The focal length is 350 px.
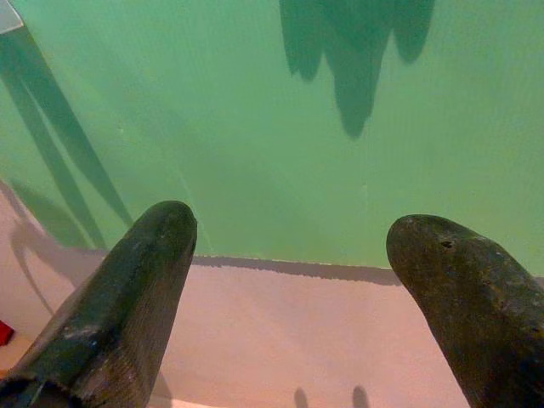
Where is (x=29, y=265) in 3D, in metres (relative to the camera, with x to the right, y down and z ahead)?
(-0.252, 0.066, 0.352)

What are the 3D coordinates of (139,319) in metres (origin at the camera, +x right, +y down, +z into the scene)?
(-0.024, 0.022, 0.063)

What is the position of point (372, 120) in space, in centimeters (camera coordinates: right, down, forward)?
(4.9, -4.0, 16.5)

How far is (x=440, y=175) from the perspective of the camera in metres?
0.177

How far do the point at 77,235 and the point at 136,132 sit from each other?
5.37 inches

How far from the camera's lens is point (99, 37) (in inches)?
6.48

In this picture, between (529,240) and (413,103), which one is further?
(529,240)

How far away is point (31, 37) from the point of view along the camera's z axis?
0.561 feet

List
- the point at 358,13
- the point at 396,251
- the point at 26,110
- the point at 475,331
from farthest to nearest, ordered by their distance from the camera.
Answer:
the point at 26,110
the point at 358,13
the point at 396,251
the point at 475,331

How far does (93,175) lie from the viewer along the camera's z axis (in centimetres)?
22.9

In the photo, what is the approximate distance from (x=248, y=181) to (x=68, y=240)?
0.617ft

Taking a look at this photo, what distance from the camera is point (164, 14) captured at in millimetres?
152

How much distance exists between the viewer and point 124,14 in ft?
0.508

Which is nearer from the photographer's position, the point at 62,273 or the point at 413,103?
the point at 413,103

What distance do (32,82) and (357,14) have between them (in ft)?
0.577

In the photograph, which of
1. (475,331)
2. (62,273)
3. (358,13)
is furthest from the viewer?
(62,273)

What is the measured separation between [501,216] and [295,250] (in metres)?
0.125

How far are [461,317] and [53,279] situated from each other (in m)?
0.406

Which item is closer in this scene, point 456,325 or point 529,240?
point 456,325

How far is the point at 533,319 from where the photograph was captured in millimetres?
57

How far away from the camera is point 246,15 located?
0.145 metres

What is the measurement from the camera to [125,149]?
0.208 m

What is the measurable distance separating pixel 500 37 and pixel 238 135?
12.3 cm
